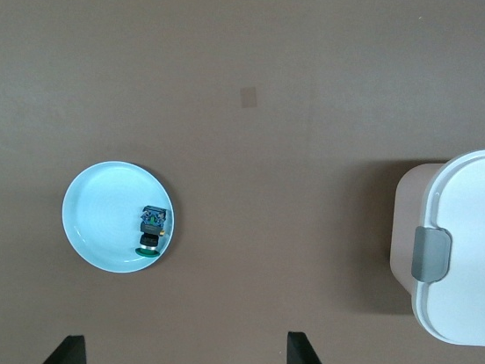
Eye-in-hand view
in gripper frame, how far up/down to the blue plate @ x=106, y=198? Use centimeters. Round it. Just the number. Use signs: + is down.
-5
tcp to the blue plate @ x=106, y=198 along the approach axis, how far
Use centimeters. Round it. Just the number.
40
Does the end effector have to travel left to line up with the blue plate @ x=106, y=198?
Yes
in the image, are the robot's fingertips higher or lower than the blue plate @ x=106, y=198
Lower
